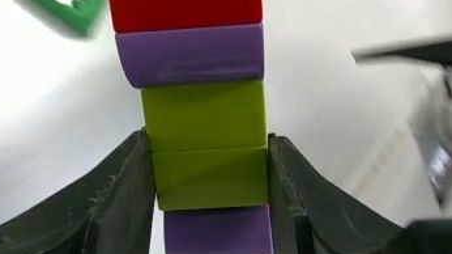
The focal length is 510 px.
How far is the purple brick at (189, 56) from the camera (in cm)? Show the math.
Physical size ~ 3.1 cm
Edge pixels: (122, 61), (262, 51)
Size in the image = sqrt((262 - 122)**2 + (61 - 51)**2) = 140 px
Distance = focal length * physical size / size in the image = 510 * 3.1 / 140 = 11.3 cm
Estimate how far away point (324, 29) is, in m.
0.51
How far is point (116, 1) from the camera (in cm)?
10.6
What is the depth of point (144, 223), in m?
0.13
